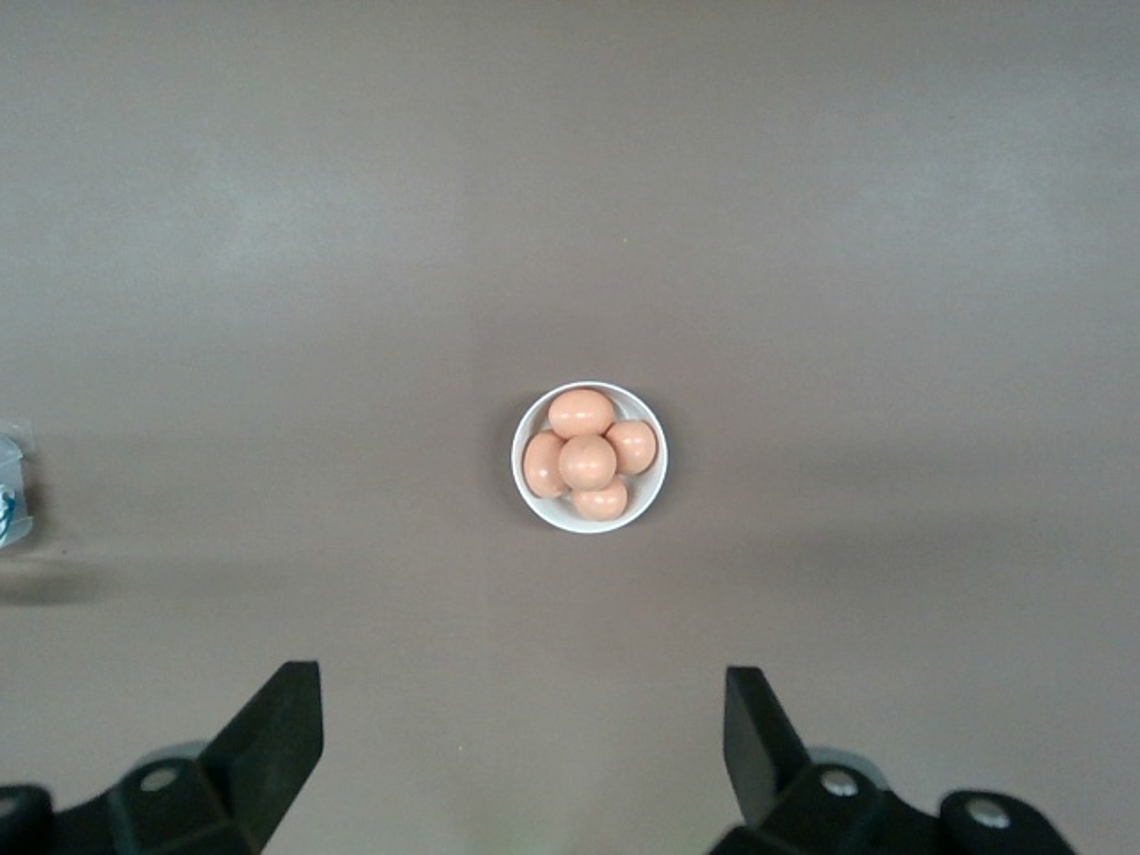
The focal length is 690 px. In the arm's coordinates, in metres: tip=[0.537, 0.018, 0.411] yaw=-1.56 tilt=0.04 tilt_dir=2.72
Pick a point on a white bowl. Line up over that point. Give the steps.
White bowl: pixel (643, 485)
Going straight down, the gripper lands at: (564, 434)
Gap right in the image ≈ 0.063 m
Gap up in the image ≈ -0.043 m
Image right, in the arm's axes = (cos(yaw), sin(yaw)) = (cos(-1.56), sin(-1.56)) = (0.011, -1.000)
Image up, in the arm's axes = (-sin(yaw), cos(yaw)) = (1.000, 0.011)
Move = gap right · image right + gap up · image up = 0.063 · (0.011, -1.000) + (-0.043) · (1.000, 0.011) = (-0.042, -0.063) m
Target = tip + move = (0.537, 0.018) + (-0.042, -0.063) = (0.495, -0.045) m
Length of the move = √((-0.042)² + (-0.063)²) = 0.076 m
Lined up before moving (within 0.02 m)? 0.076 ≥ 0.02, so no
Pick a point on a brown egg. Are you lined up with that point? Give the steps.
Brown egg: pixel (588, 462)
Going straight down, the gripper lands at: (564, 434)
Gap right in the image ≈ 0.019 m
Gap up in the image ≈ -0.017 m
Image right, in the arm's axes = (cos(yaw), sin(yaw)) = (cos(-1.56), sin(-1.56)) = (0.011, -1.000)
Image up, in the arm's axes = (-sin(yaw), cos(yaw)) = (1.000, 0.011)
Move = gap right · image right + gap up · image up = 0.019 · (0.011, -1.000) + (-0.017) · (1.000, 0.011) = (-0.017, -0.019) m
Target = tip + move = (0.537, 0.018) + (-0.017, -0.019) = (0.520, -0.001) m
Length of the move = √((-0.017)² + (-0.019)²) = 0.025 m
Lined up (within 0.02 m)? 0.025 ≥ 0.02, so no
